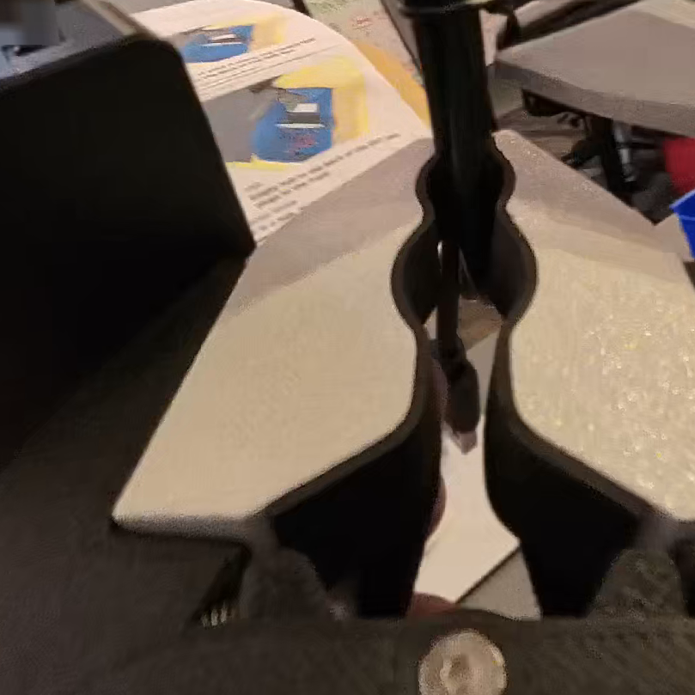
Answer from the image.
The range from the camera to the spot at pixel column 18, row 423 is 100mm.
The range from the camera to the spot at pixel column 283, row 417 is 78mm.
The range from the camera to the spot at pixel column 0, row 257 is 88mm.
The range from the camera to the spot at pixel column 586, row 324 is 81mm.
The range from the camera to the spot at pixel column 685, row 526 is 63mm.
